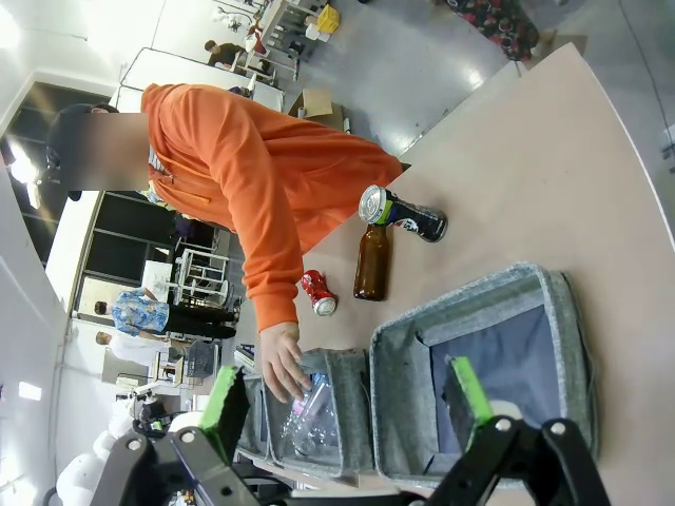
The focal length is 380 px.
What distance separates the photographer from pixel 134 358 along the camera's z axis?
177.81 inches

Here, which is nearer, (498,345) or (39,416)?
(498,345)

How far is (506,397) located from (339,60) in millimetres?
4021

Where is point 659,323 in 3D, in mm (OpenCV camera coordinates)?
(312, 59, 268)

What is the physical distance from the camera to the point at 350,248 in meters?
0.82

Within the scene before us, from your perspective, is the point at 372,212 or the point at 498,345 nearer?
the point at 498,345

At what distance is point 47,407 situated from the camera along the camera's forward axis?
4.17 meters

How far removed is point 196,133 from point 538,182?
61.9 cm

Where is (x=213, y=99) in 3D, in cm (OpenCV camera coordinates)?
(-25.1, -32.8, 68.7)

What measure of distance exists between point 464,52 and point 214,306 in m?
4.98

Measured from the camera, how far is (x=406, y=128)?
234.9cm

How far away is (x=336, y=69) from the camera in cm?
365.6

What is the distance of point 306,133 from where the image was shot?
2.695 ft

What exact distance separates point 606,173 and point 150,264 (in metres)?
6.11

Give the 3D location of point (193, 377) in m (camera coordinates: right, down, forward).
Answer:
(-1.025, 0.821, 2.470)

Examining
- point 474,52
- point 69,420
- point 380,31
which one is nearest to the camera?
point 474,52

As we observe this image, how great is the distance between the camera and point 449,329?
50.4cm

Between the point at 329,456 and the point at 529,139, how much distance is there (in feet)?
2.20

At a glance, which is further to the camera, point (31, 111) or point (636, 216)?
point (31, 111)

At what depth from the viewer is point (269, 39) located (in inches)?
184.83

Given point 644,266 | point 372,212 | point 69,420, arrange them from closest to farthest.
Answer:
point 644,266
point 372,212
point 69,420

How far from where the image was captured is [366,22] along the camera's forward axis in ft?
10.74

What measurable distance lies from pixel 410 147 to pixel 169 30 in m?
4.33
